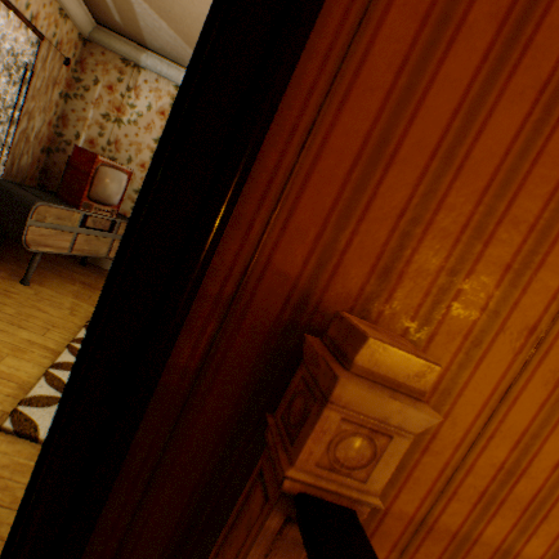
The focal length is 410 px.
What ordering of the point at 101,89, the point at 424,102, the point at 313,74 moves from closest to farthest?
the point at 313,74 < the point at 424,102 < the point at 101,89

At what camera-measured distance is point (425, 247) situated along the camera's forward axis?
3.53 ft

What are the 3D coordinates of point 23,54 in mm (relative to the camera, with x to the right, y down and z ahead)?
(-2840, -2472, 4379)

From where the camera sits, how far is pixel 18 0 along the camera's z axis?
3811 mm

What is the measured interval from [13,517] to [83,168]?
12.9ft

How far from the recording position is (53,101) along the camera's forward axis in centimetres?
540

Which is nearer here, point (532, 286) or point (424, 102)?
point (424, 102)

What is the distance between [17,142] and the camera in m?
4.59

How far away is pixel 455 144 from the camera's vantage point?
3.40 feet

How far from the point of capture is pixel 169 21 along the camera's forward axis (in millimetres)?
4443

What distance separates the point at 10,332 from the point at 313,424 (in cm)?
337

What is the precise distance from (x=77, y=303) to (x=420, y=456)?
4283mm

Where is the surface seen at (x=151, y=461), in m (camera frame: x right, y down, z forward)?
(-0.35, 0.49, 1.05)

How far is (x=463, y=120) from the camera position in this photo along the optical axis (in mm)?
1027

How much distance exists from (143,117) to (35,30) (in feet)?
6.66

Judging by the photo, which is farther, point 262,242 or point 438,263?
point 438,263

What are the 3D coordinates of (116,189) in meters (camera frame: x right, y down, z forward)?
(-2.06, -1.11, 5.01)

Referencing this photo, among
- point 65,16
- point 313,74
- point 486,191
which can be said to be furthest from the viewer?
point 65,16

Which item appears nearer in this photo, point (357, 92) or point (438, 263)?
point (357, 92)

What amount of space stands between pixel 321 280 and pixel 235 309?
0.23m

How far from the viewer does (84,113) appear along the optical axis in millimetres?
5872

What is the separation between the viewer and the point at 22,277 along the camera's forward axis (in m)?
4.44

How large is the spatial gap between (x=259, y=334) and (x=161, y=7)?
4.38m
